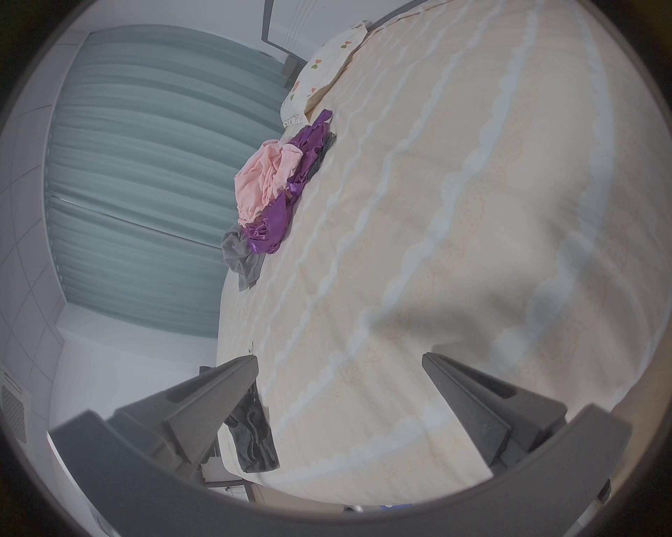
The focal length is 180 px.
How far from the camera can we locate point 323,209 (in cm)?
24.1

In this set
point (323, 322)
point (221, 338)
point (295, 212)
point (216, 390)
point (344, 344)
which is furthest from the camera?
point (221, 338)

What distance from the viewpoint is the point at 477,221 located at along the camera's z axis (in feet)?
0.29

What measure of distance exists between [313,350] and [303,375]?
0.125 ft

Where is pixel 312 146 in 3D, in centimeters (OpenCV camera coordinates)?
(-4.4, -23.1, 30.3)

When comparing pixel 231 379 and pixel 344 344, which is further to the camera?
pixel 344 344

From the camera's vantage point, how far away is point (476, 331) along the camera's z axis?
77 millimetres

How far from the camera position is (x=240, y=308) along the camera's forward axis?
1.876 feet

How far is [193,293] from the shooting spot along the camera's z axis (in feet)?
5.91

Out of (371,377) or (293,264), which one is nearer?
(371,377)

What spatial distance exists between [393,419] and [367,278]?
107 millimetres

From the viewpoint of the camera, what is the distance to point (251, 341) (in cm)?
38.7

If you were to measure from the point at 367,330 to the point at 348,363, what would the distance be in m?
0.04

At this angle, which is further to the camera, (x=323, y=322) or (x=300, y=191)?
(x=300, y=191)

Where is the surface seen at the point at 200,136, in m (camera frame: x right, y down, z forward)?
(-1.029, -1.009, 0.983)

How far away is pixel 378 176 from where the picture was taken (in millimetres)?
165

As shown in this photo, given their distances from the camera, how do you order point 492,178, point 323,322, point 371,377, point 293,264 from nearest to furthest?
1. point 492,178
2. point 371,377
3. point 323,322
4. point 293,264

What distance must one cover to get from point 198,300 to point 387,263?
2479 mm

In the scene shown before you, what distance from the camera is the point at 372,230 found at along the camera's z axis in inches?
6.16

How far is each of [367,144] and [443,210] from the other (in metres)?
0.14

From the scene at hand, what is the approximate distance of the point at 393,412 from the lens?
98 millimetres

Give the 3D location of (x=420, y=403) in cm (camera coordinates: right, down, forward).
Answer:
(5.1, 8.1, 8.7)

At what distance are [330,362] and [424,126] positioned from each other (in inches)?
9.25
